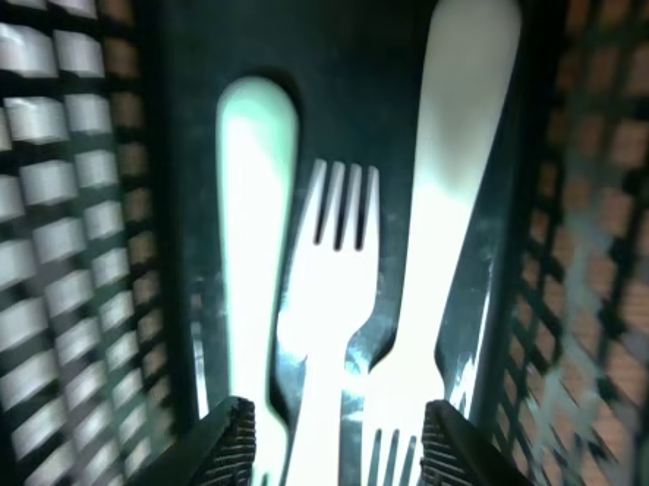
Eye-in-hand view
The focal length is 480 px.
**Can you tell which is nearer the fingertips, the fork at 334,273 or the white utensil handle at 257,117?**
The fork

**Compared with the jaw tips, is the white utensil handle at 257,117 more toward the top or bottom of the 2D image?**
Top

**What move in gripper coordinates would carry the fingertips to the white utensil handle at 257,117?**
0.9 inches to the left, 2.1 inches up, 2.5 inches forward

